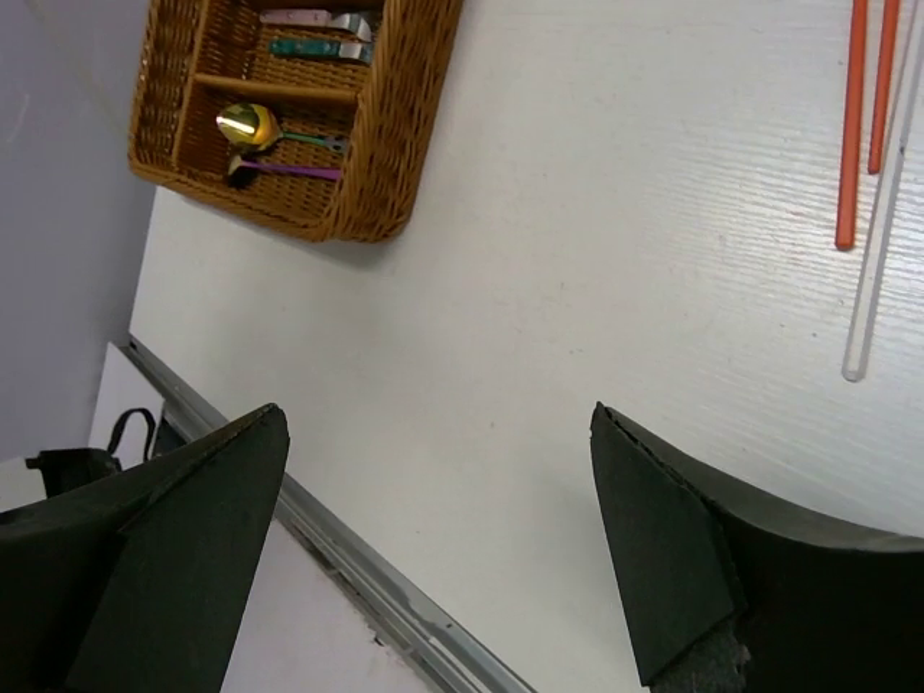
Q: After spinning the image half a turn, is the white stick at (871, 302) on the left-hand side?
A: Yes.
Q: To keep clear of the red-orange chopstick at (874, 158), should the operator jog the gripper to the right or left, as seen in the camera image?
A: Left.
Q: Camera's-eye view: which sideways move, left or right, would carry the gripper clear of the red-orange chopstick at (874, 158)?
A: Left.
